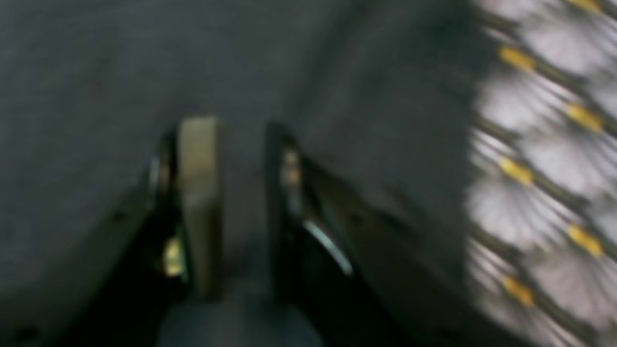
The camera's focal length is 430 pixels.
- pixel x=538, y=130 depth value (cm): 17.1
- deeper object, pixel x=83, y=4 vs pixel x=568, y=188: pixel x=83, y=4
- 3D distance between pixel x=594, y=109 and pixel x=83, y=4 (cm): 22.9
- pixel x=608, y=118 depth (from camera) (cm): 16.8
- pixel x=568, y=188 distance from pixel x=534, y=20 (cm): 6.5
- measured distance pixel x=538, y=130 to pixel x=608, y=118 (cm): 2.2
- range to pixel x=253, y=50 (cm): 19.2
